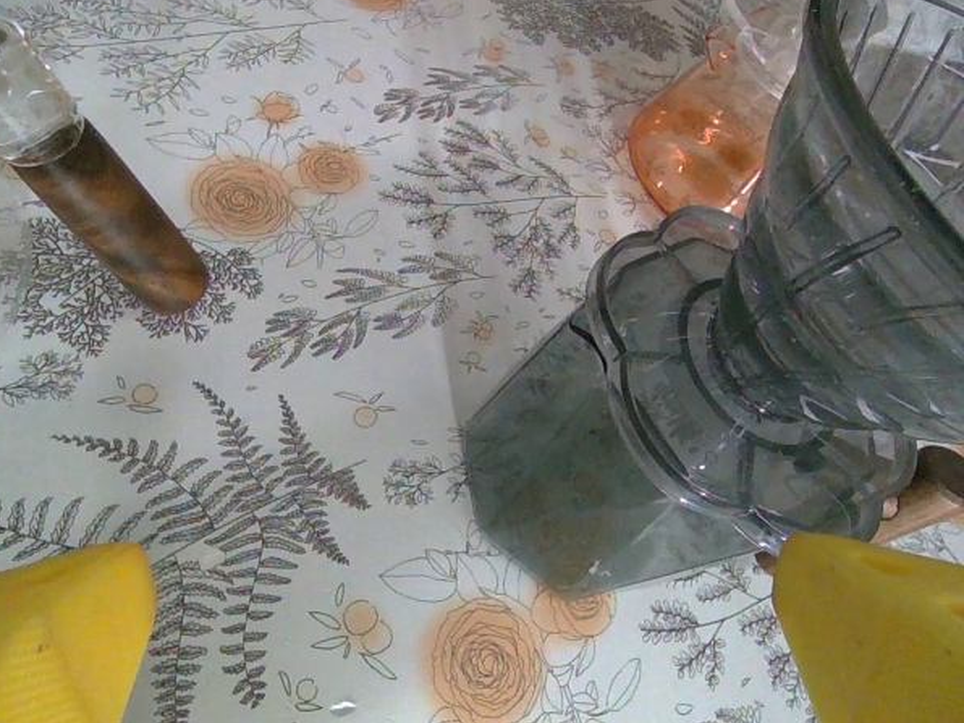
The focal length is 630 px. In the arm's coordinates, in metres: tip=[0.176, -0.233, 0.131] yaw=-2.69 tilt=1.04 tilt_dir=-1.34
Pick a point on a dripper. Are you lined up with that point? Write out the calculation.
Dripper: at (883, 224)
Spot straight below the gripper: (328, 647)
Gap right in the image ≈ 0.042 m
Gap up in the image ≈ 0.036 m
Image right, in the arm's axes = (cos(yaw), sin(yaw)) = (cos(-2.69), sin(-2.69)) = (-0.900, -0.436)
Image up, in the arm's axes = (-sin(yaw), cos(yaw)) = (0.436, -0.900)
Move = gap right · image right + gap up · image up = 0.042 · (-0.900, -0.436) + 0.036 · (0.436, -0.900) = (-0.022, -0.051) m
New position = tip + move = (0.176, -0.233) + (-0.022, -0.051) = (0.154, -0.284) m
Distance to move = √((-0.022)² + (-0.051)²) = 0.056 m
Lined up (within 0.02 m)? 0.056 ≥ 0.02, so no
